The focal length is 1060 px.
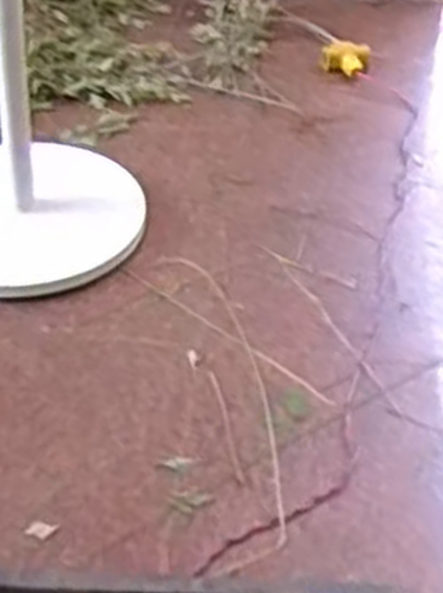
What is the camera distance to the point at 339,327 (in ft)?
4.411

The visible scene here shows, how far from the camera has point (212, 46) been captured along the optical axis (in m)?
1.888

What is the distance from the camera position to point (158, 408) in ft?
4.054

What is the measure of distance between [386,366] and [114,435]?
0.340 m

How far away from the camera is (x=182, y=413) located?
4.033 ft

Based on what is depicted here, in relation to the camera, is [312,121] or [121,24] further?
[121,24]

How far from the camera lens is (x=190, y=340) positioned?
51.98 inches

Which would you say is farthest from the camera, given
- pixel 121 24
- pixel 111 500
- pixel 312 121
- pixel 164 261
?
pixel 121 24

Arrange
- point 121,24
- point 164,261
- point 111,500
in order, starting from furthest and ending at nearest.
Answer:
1. point 121,24
2. point 164,261
3. point 111,500

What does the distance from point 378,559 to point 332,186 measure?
25.95 inches

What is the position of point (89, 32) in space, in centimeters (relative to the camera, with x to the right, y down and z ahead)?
(-23.8, -47.2, 187.3)

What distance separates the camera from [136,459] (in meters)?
1.174

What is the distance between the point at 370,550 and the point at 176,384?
297mm

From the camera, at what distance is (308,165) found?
1642 millimetres

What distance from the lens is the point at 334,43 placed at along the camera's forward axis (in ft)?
6.225

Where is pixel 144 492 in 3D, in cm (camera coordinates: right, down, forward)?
(-7.9, 20.1, 114.5)

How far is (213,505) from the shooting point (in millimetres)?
1139

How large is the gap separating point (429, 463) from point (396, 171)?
572 millimetres

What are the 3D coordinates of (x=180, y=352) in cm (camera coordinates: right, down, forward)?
(-4.9, 6.6, 130.2)

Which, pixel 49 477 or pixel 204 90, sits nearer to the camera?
pixel 49 477

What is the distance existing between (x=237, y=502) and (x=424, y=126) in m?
0.838

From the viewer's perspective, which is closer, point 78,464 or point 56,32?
point 78,464

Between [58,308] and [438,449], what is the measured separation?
490mm
